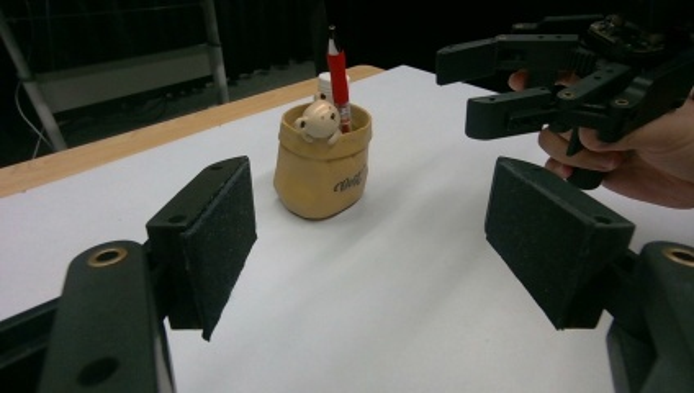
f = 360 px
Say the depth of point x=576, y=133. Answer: ~20.1 centimeters
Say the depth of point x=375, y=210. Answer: ~32.1 centimeters
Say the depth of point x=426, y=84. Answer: ~60.8 centimeters
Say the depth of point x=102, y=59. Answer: ~175.7 centimeters
